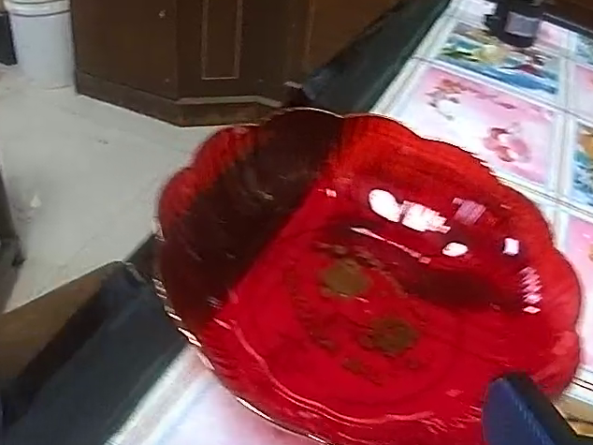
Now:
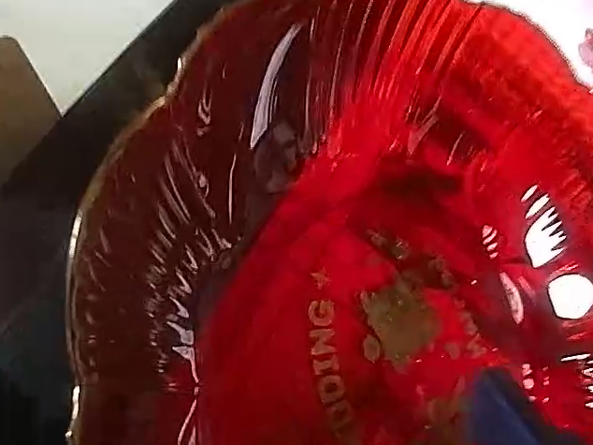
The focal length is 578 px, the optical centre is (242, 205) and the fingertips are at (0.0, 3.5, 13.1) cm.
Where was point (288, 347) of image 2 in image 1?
[281, 302]
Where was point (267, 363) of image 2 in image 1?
[270, 309]
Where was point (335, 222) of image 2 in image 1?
[302, 243]
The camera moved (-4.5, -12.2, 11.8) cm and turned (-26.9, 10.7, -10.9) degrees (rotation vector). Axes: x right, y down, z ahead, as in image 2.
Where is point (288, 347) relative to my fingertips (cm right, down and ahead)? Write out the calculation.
In image 1: (281, 302)
Lens distortion: small
Without the rotation = (281, 302) rotated by (26.9, -10.7, 10.9) degrees = (178, 20)
Parallax in y = 20 - 347 = -327 px
Pixels from centre = 20 - 205 = -185 px
Depth = (focal length × move down - pixels from centre × move ahead) / parallax = (578 × (-12.2) - (-185) × 11.8) / (-327) = (-7051.6 - (-2183)) / (-327) = -4868.6 / (-327) = 14.9 cm
Right of the camera = (x - centre x) × depth / focal length = (288 - 242) × 14.9 / 578 = 1.2 cm
Down from the camera = (y - centre y) × depth / focal length = (347 - 205) × 14.9 / 578 = 3.7 cm
From the fingertips = (right, down, depth) - fingertips = (1.2, 3.7, 14.9) - (0.0, 3.5, 13.1) = (1.2, 0.2, 1.8) cm
Between the fingers? no
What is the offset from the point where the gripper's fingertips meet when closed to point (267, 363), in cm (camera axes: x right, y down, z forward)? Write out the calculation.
In image 1: (270, 309)
Lens distortion: small
Without the rotation = (270, 309) rotated by (26.9, -10.7, 10.9) degrees = (165, 25)
Parallax in y = 25 - 363 = -338 px
Pixels from centre = 25 - 205 = -180 px
Depth = (focal length × move down - pixels from centre × move ahead) / parallax = (578 × (-12.2) - (-180) × 11.8) / (-338) = (-7051.6 - (-2124)) / (-338) = -4927.6 / (-338) = 14.6 cm
Right of the camera = (x - centre x) × depth / focal length = (267 - 242) × 14.6 / 578 = 0.6 cm
Down from the camera = (y - centre y) × depth / focal length = (363 - 205) × 14.6 / 578 = 4.0 cm
From the fingertips = (right, down, depth) - fingertips = (0.6, 4.0, 14.6) - (0.0, 3.5, 13.1) = (0.6, 0.5, 1.5) cm
Between the fingers? maybe
